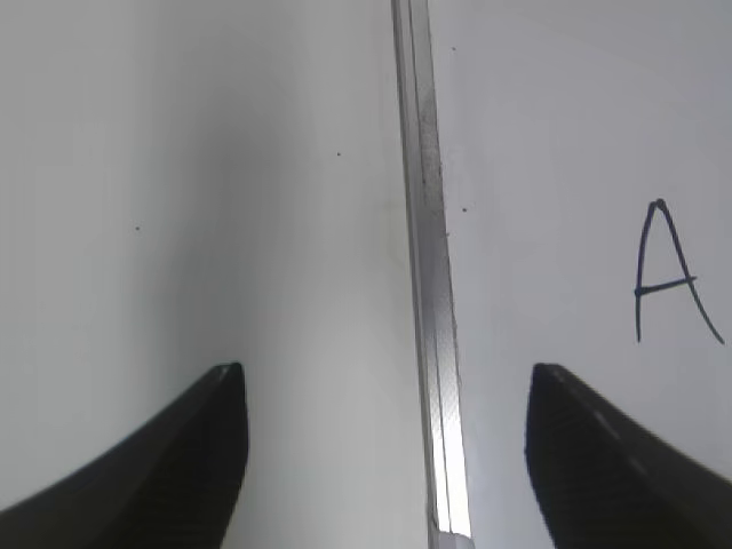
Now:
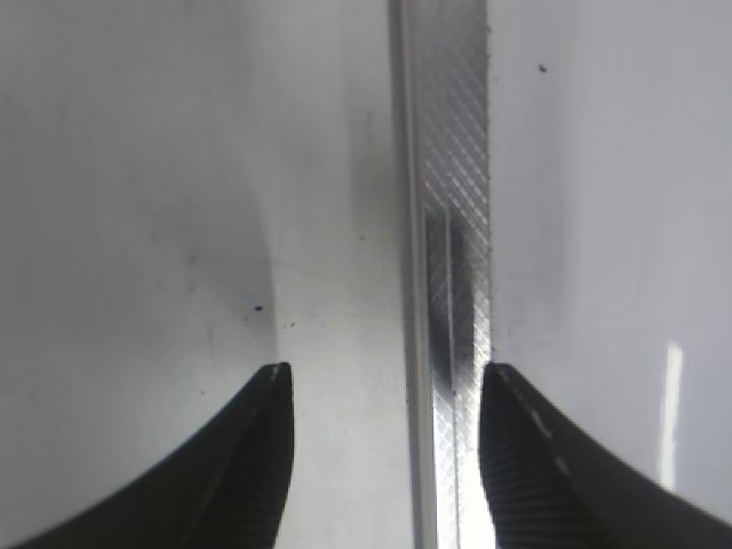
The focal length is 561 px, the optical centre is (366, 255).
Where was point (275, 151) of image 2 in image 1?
[345, 87]
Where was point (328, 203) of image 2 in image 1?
[367, 108]
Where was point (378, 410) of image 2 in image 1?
[390, 204]
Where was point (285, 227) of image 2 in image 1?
[348, 118]
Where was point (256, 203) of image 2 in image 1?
[337, 107]
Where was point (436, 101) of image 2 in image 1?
[412, 66]
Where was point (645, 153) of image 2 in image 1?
[507, 87]
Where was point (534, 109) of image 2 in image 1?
[454, 68]
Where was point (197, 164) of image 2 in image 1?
[314, 91]
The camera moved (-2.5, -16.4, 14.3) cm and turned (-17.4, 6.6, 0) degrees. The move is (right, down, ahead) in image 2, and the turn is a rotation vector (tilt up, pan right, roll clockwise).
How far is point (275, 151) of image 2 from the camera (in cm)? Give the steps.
In image 1: (345, 87)
Lens distortion: small
Corrected for the turn = (345, 87) rotated by (17.4, -6.6, 0) degrees = (271, -128)
Parallax in y = -128 - 151 = -279 px
Pixels from centre = -128 - 255 = -383 px
Depth = (focal length * move down - pixels from centre * move ahead) / parallax = (561 * (-16.4) - (-383) * 14.3) / (-279) = (-9200.4 - (-5476.9)) / (-279) = -3723.5 / (-279) = 13.3 cm
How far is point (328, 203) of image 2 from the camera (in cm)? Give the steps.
In image 1: (367, 108)
Lens distortion: small
Corrected for the turn = (367, 108) rotated by (17.4, -6.6, 0) degrees = (297, -99)
Parallax in y = -99 - 203 = -302 px
Pixels from centre = -99 - 255 = -354 px
Depth = (focal length * move down - pixels from centre * move ahead) / parallax = (561 * (-16.4) - (-354) * 14.3) / (-302) = (-9200.4 - (-5062.2)) / (-302) = -4138.2 / (-302) = 13.7 cm
